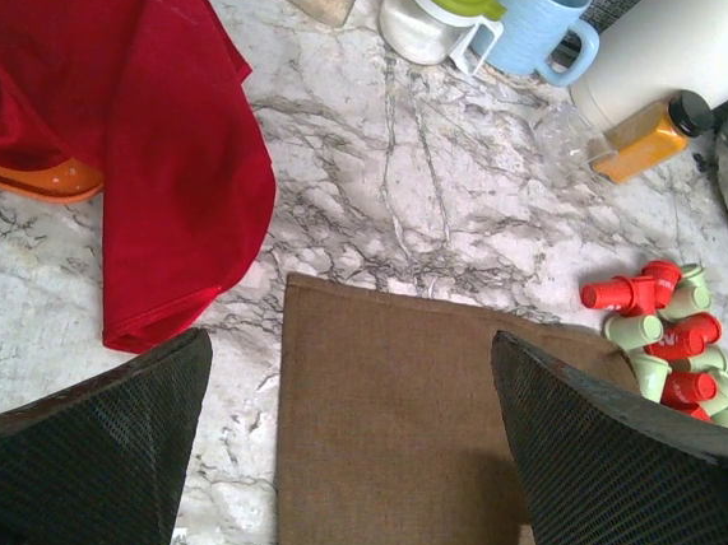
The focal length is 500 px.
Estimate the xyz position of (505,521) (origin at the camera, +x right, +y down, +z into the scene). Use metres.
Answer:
(0.110, 0.194, 0.385)

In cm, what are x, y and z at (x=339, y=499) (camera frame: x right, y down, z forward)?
(-1.7, 15.7, 34.0)

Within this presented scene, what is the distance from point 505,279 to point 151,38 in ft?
1.126

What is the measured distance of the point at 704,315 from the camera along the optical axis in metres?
0.511

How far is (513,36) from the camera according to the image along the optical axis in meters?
0.488

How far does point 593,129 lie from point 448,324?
270 millimetres

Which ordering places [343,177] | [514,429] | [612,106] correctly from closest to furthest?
1. [514,429]
2. [343,177]
3. [612,106]

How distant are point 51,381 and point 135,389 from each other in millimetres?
245

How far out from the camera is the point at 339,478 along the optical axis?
1.129 feet

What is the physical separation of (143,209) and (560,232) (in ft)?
1.265

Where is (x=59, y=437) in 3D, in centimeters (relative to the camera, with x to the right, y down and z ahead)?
(-4.7, 2.5, 7.5)

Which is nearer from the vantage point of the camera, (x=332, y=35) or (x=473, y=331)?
(x=473, y=331)

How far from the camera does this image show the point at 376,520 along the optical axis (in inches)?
13.64

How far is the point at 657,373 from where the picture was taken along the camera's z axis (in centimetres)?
45.5

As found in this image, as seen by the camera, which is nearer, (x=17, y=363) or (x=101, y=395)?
(x=101, y=395)

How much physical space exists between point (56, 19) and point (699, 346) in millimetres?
598

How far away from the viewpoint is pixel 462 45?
47.8 cm

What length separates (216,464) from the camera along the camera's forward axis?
1.041 feet

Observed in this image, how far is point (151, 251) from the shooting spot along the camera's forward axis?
0.322 meters

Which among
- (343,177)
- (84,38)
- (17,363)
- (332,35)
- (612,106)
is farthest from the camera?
(612,106)

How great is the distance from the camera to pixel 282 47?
1.430ft

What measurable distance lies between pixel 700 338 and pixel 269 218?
1.376ft

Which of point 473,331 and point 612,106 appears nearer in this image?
point 473,331
